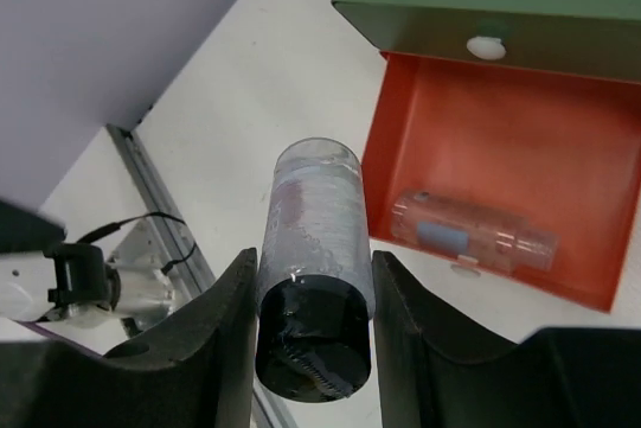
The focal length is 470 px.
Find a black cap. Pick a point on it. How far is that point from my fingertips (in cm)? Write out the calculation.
Where the fingertips would meet: at (314, 260), depth ~ 14.9 cm
Black cap: at (313, 340), depth ~ 10.2 cm
Ahead = object depth - fingertip depth = 10.2 - 14.9 = -4.7 cm
Right of the fingertips ~ 0.0 cm
Down from the fingertips ~ 1.1 cm
Straight-line distance = sqrt(ahead**2 + right**2 + down**2) = sqrt((-4.7)**2 + 0.0**2 + 1.1**2) = 4.8 cm
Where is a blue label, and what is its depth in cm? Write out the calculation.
Location: (442, 237)
Edge pixels: (417, 231), (467, 244)
Span in pixels = sqrt((467 - 417)**2 + (244 - 231)**2) = 52 px
True span ~ 3.7 cm
Distance = focal length * true span / span in pixels = 470 * 3.7 / 52 = 33.4 cm
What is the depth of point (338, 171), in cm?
16.1
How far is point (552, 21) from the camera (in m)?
0.226
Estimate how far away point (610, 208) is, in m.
0.320
